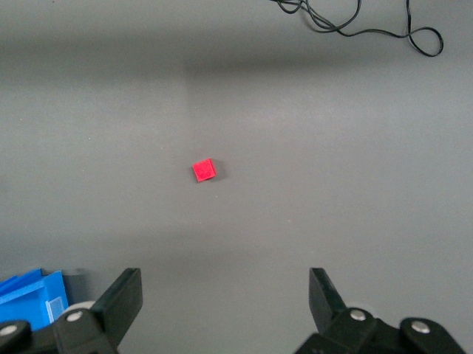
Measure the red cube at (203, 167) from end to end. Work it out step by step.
True size: about 4.0 cm
Edges: (201, 161), (208, 179)
Size in pixels = sqrt((208 - 201)^2 + (179 - 161)^2) = 19 px
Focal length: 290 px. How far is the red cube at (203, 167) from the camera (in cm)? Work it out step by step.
Depth = focal length * true size / size in pixels = 290 * 4.0 / 19 = 61.1 cm
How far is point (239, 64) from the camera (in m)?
0.594
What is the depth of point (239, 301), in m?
0.642
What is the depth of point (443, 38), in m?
0.582
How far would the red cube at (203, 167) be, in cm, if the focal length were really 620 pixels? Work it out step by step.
Depth = focal length * true size / size in pixels = 620 * 4.0 / 19 = 130.5 cm
